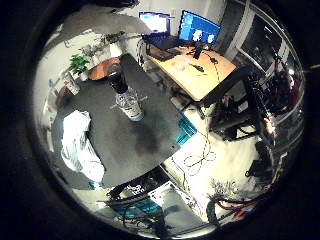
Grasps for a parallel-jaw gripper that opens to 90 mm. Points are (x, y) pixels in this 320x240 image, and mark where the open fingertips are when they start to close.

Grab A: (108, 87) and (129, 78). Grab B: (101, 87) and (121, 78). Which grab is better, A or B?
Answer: A

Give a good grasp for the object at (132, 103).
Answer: [[106, 87], [130, 75]]

